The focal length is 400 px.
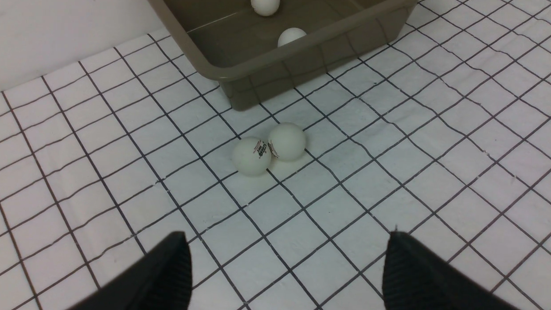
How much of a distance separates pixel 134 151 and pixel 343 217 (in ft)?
0.776

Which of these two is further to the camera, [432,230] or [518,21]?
[518,21]

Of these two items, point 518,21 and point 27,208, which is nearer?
point 27,208

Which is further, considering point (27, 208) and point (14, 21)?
point (14, 21)

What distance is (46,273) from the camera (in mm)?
365

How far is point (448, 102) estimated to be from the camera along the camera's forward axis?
1.533 feet

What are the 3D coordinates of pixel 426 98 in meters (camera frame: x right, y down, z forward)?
(0.177, -0.066, 0.471)

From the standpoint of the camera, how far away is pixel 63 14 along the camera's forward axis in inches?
18.75

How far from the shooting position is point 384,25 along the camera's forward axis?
1.497 ft

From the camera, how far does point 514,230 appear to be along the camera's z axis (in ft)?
1.221

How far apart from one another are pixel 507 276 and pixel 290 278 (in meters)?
0.190

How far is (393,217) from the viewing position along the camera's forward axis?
1.260 ft

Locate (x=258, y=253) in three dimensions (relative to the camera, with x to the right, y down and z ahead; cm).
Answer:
(-1.6, 9.1, 36.7)

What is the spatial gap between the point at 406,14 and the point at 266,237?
0.299m

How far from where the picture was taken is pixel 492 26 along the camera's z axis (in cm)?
54.4

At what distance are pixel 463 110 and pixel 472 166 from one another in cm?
7.8

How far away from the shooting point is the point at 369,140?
43.8 cm

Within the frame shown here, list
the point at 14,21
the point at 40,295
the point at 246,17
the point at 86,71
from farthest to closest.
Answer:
the point at 246,17 > the point at 86,71 > the point at 14,21 > the point at 40,295

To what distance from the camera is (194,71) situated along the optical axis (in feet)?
1.682

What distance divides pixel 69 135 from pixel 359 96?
1.103 feet

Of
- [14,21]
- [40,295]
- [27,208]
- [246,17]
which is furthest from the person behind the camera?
[246,17]

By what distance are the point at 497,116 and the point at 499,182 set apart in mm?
91

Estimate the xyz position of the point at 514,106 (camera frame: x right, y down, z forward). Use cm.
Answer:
(27.4, -5.5, 46.0)
